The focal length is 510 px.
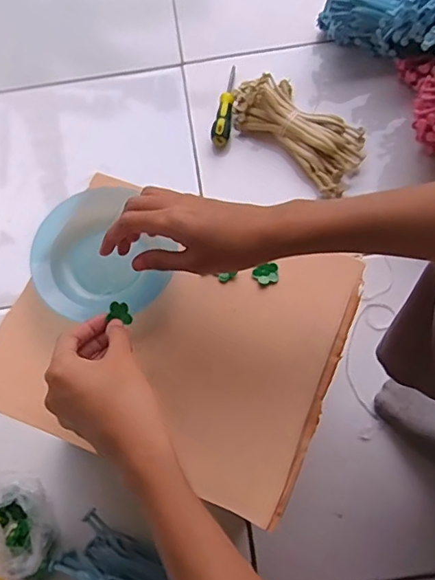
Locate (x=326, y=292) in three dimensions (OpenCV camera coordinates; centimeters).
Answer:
(9.6, 0.1, 45.0)

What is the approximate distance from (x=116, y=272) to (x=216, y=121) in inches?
15.68

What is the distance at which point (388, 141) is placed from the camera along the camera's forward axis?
2.965 ft

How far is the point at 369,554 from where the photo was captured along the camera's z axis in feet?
1.991

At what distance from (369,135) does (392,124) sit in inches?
1.78

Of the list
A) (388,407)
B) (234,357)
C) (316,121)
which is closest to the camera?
(234,357)

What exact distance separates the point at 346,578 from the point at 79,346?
0.440 metres

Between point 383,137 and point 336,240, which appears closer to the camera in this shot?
point 336,240

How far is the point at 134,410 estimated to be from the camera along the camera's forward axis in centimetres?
31.4

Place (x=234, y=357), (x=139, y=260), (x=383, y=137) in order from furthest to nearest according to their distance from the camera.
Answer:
(x=383, y=137) > (x=234, y=357) > (x=139, y=260)

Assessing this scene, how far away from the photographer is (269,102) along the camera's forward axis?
0.749 metres

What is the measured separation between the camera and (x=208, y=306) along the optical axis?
449 millimetres

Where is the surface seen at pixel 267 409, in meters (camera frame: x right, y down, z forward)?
(0.042, 0.100, 0.436)

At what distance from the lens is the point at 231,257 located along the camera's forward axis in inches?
14.32

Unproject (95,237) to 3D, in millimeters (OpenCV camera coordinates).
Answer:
(-113, -50, 464)

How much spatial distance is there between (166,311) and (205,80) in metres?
0.540

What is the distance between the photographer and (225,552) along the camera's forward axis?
283mm

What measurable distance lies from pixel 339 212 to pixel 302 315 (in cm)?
13.0

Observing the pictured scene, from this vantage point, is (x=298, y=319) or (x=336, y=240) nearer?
(x=336, y=240)

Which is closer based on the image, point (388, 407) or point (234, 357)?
point (234, 357)

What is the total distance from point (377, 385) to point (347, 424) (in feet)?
0.202

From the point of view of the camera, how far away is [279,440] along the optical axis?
0.430m

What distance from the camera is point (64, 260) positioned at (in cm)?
45.1
